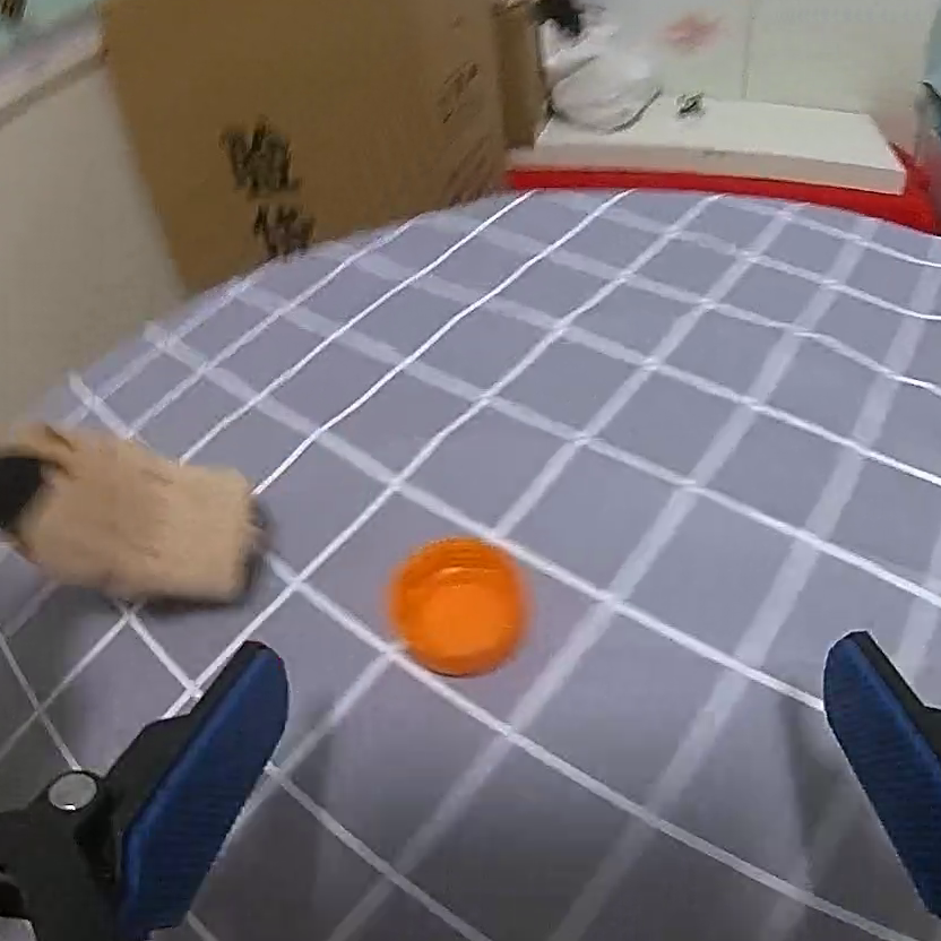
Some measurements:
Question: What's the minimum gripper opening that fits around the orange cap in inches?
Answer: The estimated width of the orange cap is 1.2 inches.

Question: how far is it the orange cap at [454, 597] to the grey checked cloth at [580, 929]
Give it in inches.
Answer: The orange cap at [454, 597] and the grey checked cloth at [580, 929] are 3.0 inches apart.

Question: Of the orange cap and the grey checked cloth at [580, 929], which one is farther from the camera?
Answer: Between the grey checked cloth at [580, 929] and the orange cap, the greater distance from the camera belongs to the orange cap.

